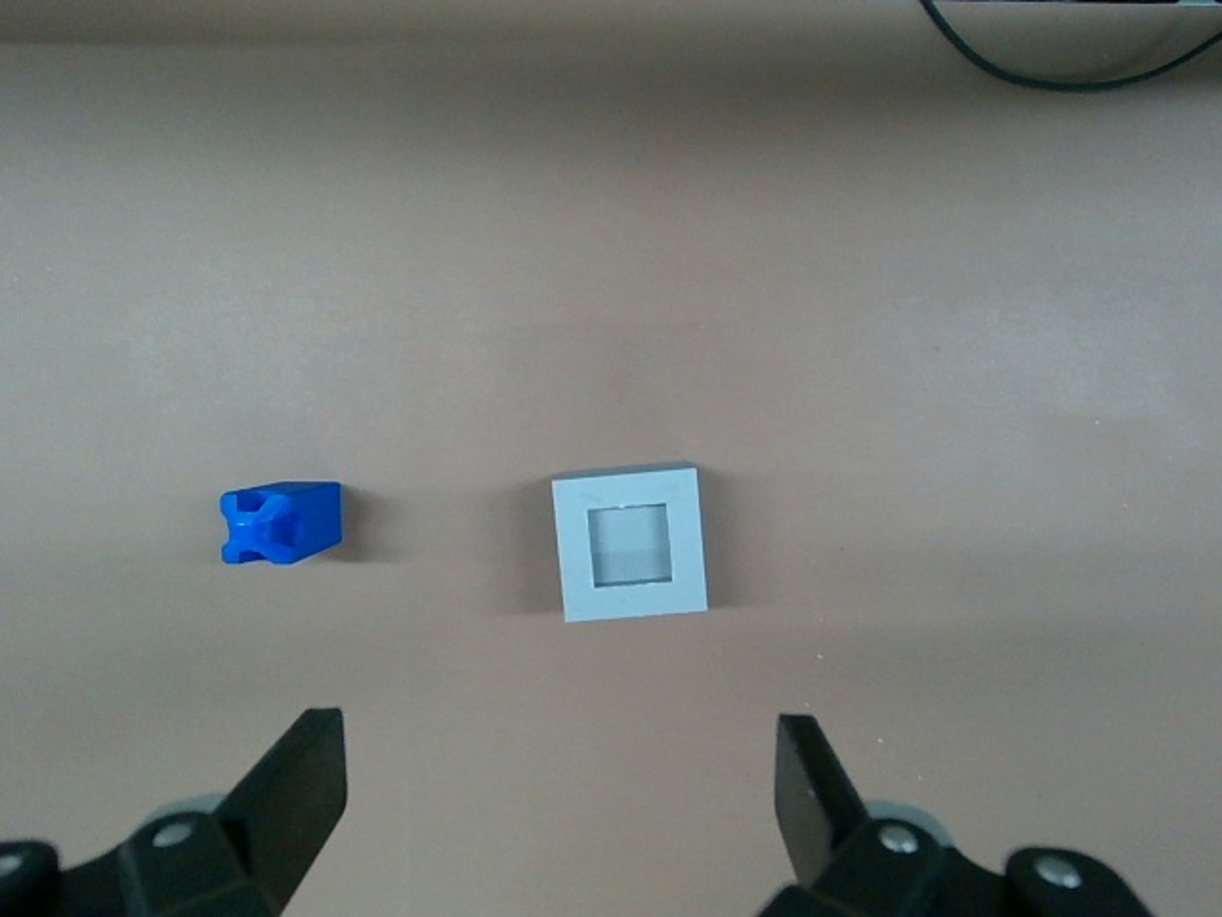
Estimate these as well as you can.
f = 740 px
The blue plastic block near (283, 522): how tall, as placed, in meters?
0.094 meters
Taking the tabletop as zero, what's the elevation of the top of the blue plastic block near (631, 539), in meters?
0.081 meters
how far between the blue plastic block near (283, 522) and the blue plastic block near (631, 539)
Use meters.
0.220 meters
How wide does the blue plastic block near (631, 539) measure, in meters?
0.090 meters
